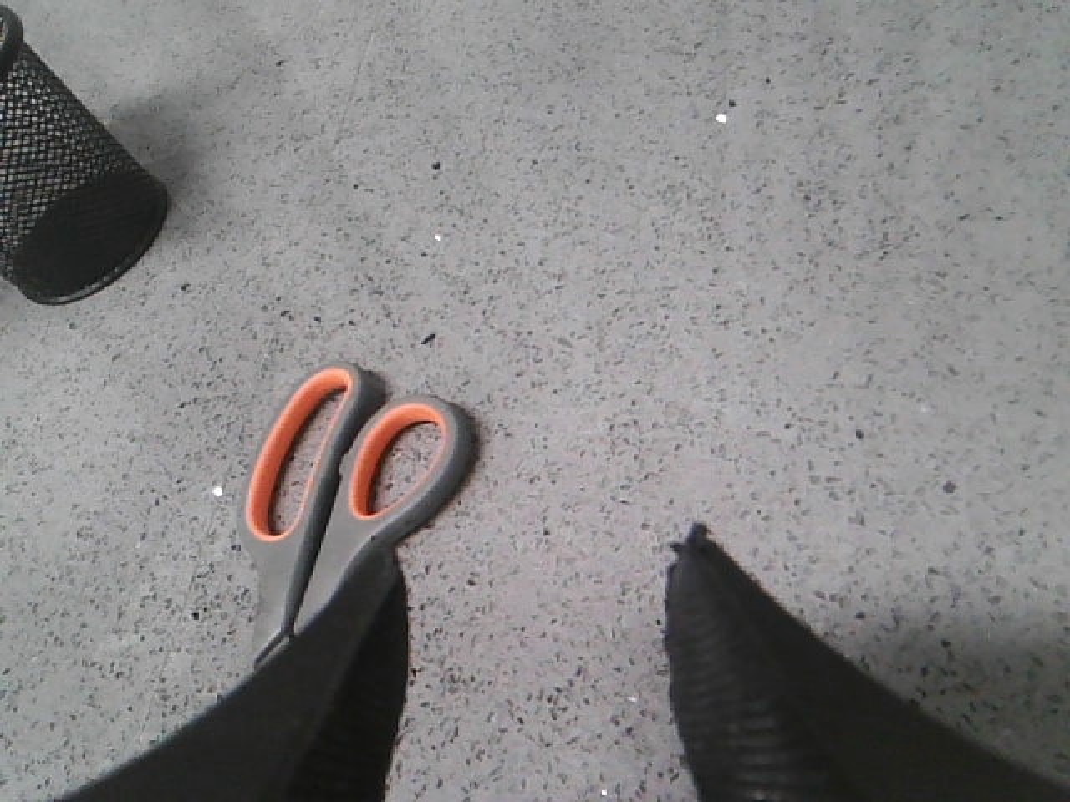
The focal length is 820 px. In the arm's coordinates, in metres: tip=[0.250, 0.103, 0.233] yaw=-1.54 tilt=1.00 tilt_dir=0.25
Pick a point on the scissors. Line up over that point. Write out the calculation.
Scissors: at (343, 485)
Where the gripper would land: (697, 752)
Error right in the image ~ -0.104 m
Error up in the image ~ 0.089 m
Image right, in the arm's axes = (cos(yaw), sin(yaw)) = (cos(-1.54), sin(-1.54)) = (0.031, -1.000)
Image up, in the arm's axes = (-sin(yaw), cos(yaw)) = (1.000, 0.031)
Move = error right * image right + error up * image up = -0.104 * (0.031, -1.000) + 0.089 * (1.000, 0.031) = (0.086, 0.107) m
New position = tip + move = (0.250, 0.103) + (0.086, 0.107) = (0.336, 0.210) m
Length of the move = sqrt(0.086**2 + 0.107**2) = 0.137 m
Lined up to begin with (within 0.02 m)? 0.137 >= 0.02, so no
